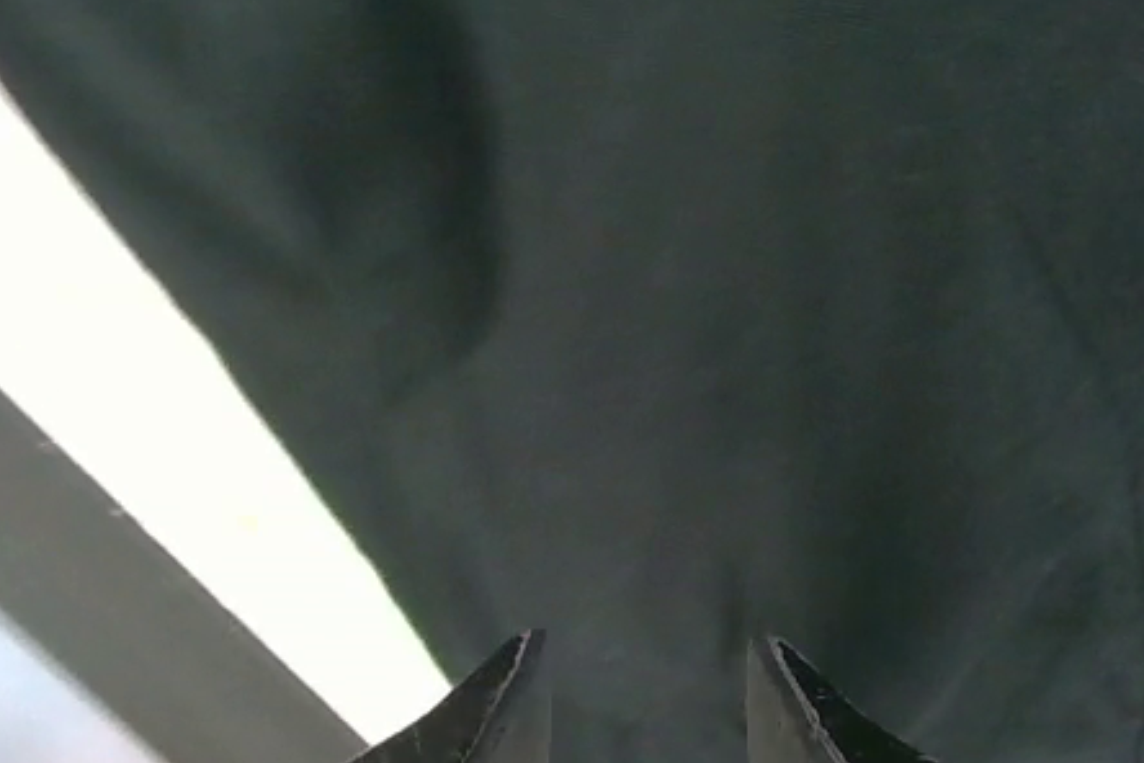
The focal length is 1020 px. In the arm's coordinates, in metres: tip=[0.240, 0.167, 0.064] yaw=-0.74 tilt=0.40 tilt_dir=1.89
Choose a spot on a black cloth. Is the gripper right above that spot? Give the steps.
Black cloth: at (934, 289)
Spot straight below the gripper: (750, 451)
Error right in the picture ≈ 0.029 m
Error up in the picture ≈ 0.037 m
Picture right, in the arm's axes = (cos(yaw), sin(yaw)) = (cos(-0.74), sin(-0.74)) = (0.738, -0.674)
Picture up, in the arm's axes = (-sin(yaw), cos(yaw)) = (0.674, 0.738)
Move = error right × picture right + error up × picture up = 0.029 × (0.738, -0.674) + 0.037 × (0.674, 0.738) = (0.046, 0.008) m
Target = tip + move = (0.240, 0.167) + (0.046, 0.008) = (0.286, 0.175) m
Length of the move = √(0.046² + 0.008²) = 0.047 m
Lined up (within 0.02 m)? 0.047 ≥ 0.02, so no
